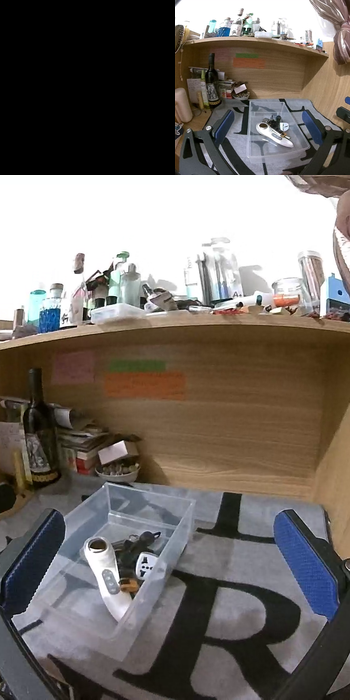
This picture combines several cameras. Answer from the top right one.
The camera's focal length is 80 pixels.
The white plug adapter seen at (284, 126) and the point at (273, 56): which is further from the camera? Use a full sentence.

Ranking the white plug adapter seen at (284, 126) and the point at (273, 56) by depth, the farther comes out as the point at (273, 56).

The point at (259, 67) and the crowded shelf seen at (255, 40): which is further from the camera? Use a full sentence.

Ranking the point at (259, 67) and the crowded shelf seen at (255, 40) by depth, the farther comes out as the point at (259, 67).

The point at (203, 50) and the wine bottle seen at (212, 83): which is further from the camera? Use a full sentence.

Ranking the point at (203, 50) and the wine bottle seen at (212, 83) by depth, the farther comes out as the point at (203, 50).

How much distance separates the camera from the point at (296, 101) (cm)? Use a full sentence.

From the lens, the point at (296, 101) is about 51.2 centimeters away.

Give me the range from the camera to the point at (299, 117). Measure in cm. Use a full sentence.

The z-distance from the camera to the point at (299, 117) is 37.6 centimeters.

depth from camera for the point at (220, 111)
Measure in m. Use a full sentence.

Along the camera's viewing axis, the point at (220, 111) is 0.359 meters out.

